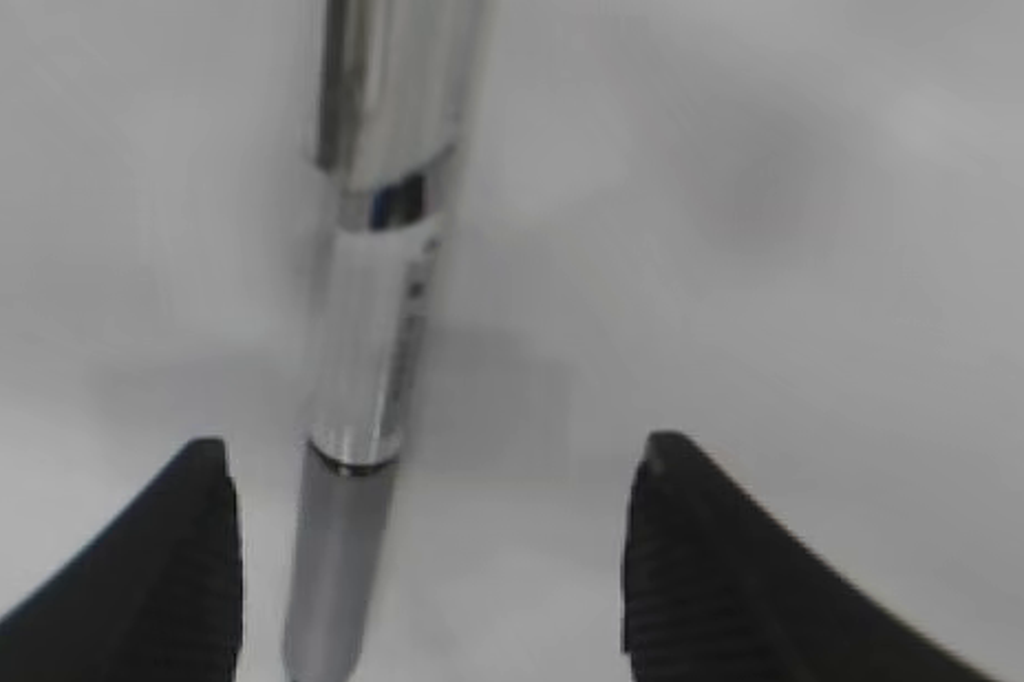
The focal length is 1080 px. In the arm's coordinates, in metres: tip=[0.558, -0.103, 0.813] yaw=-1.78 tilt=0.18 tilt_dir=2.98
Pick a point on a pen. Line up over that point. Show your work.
Pen: pixel (380, 259)
Going straight down, the gripper lands at: (425, 372)
Gap right in the image ≈ -0.005 m
Gap up in the image ≈ 0.016 m
Image right, in the arm's axes = (cos(yaw), sin(yaw)) = (cos(-1.78), sin(-1.78)) = (-0.208, -0.978)
Image up, in the arm's axes = (-sin(yaw), cos(yaw)) = (0.978, -0.208)
Move = gap right × image right + gap up × image up = -0.005 × (-0.208, -0.978) + 0.016 × (0.978, -0.208) = (0.017, 0.002) m
Target = tip + move = (0.558, -0.103) + (0.017, 0.002) = (0.575, -0.101) m
Distance to move = √(0.017² + 0.002²) = 0.017 m
Already lined up (within 0.02 m)? 0.017 < 0.02, so yes
